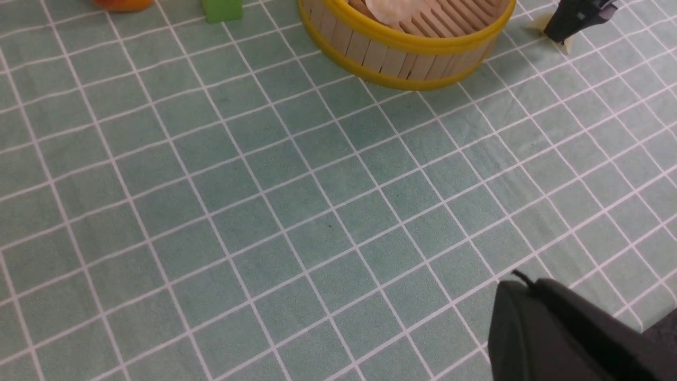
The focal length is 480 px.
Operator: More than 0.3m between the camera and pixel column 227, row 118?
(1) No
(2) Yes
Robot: 2
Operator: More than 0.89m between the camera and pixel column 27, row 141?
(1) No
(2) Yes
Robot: 1
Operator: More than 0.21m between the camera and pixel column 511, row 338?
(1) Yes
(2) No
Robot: 2
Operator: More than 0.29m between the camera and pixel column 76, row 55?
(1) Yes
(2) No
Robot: 1
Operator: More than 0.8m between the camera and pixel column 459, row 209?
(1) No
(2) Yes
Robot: 1
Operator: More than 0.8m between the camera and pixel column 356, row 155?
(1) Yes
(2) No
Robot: 2
